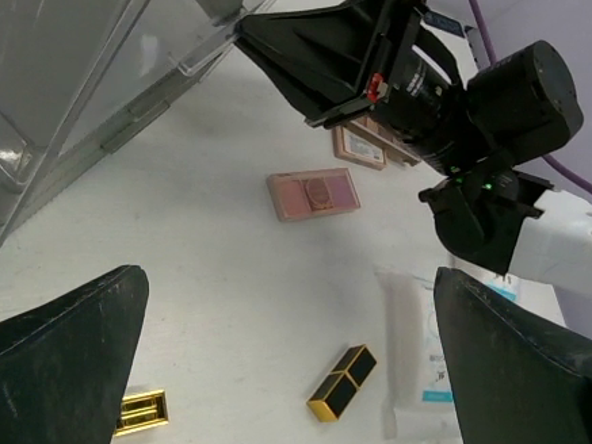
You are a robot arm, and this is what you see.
Q1. Which is the more distant of the pink palette at (314,191) and the gold-black case at (342,382)?
A1. The pink palette.

Q2. Which is the more distant of the point at (575,67) and the packet at (419,348)?
A2. The point at (575,67).

Q3. Which is the more distant of the point at (178,96) and the point at (549,306)?
A3. The point at (549,306).

Q4. Can you tell how far the point at (313,359) is from the camera? No need to be exact.
A4. About 48 centimetres.

Q5. For this image, determine the depth of the point at (254,106). No need to be exact.
A5. About 53 centimetres.

Q6. Tell me how far it is between the packet at (419,348) and the gold-black case at (342,382). No need to be exact.
A6. About 10 centimetres.

Q7. Range to the point at (350,301)? No need to be exact.
A7. About 52 centimetres.

Q8. Find the distance between the point at (263,297) and the camera. No need to be exact.
A8. About 47 centimetres.

